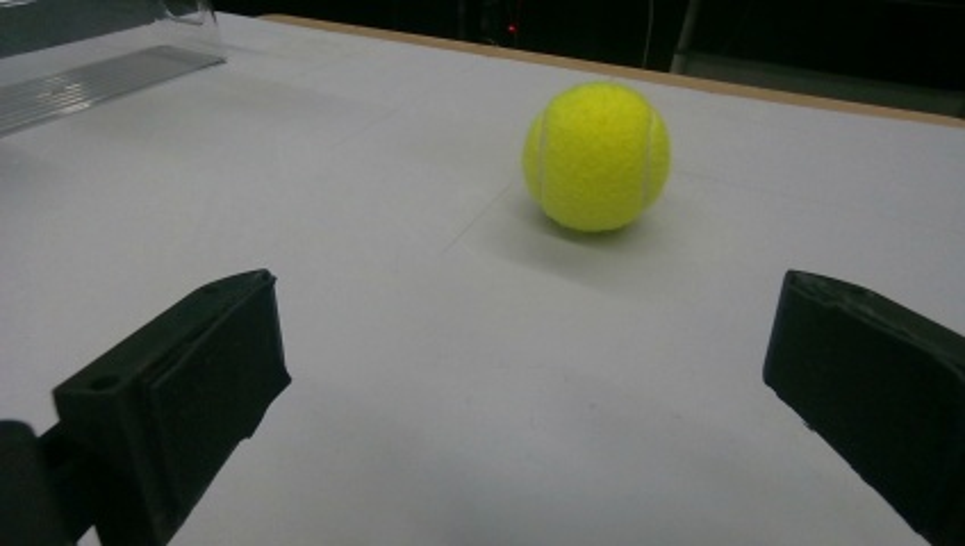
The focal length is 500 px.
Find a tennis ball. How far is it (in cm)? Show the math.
Pixel: (597, 142)
Edges: (541, 205), (652, 107)
Size in the image = sqrt((652 - 541)^2 + (205 - 107)^2) = 148 px
True size ≈ 6.0 cm
Distance from the camera = focal length * true size / size in the image = 500 * 6.0 / 148 = 20.3 cm
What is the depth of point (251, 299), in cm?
7.8
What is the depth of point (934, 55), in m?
1.189
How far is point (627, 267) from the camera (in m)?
0.219
